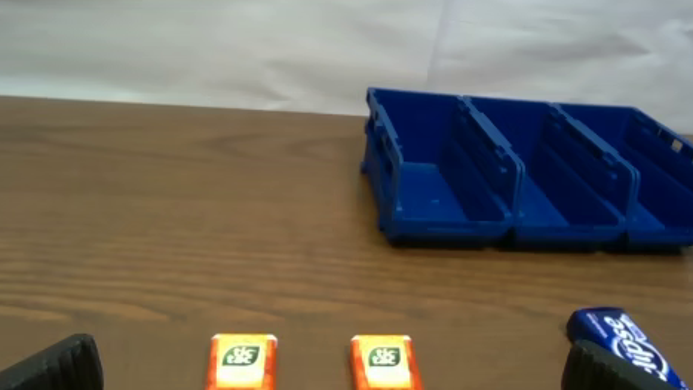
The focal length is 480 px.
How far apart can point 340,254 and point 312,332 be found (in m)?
0.09

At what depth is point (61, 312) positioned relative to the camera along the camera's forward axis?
11.77 inches

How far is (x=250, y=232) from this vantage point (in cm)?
39.6

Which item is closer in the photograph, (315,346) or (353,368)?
(353,368)

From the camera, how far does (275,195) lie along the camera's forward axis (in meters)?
0.45

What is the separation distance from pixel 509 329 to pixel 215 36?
432 mm

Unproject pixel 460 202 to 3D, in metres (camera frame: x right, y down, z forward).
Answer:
(0.108, 0.007, 0.464)

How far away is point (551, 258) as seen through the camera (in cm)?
41.6

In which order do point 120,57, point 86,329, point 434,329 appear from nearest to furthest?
point 86,329 → point 434,329 → point 120,57

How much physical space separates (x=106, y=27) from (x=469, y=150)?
418 mm

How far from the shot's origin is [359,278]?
1.206 ft

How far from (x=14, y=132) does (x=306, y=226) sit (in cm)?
33.1

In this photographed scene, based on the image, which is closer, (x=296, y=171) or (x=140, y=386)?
(x=140, y=386)

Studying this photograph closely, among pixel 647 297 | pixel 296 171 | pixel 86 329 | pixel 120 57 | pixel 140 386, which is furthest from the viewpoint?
pixel 120 57

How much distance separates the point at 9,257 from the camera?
0.33 metres

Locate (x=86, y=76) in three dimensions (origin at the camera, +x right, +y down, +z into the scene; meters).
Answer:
(-0.308, -0.141, 0.551)

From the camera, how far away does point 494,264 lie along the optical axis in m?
0.40

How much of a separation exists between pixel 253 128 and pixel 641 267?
1.347 feet

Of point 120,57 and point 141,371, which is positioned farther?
point 120,57

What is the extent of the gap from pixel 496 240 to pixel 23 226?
1.251 feet

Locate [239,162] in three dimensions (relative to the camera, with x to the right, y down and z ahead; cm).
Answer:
(-11.0, -3.3, 48.9)

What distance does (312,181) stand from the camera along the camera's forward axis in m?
0.48

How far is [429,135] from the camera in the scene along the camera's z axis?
50.5 cm
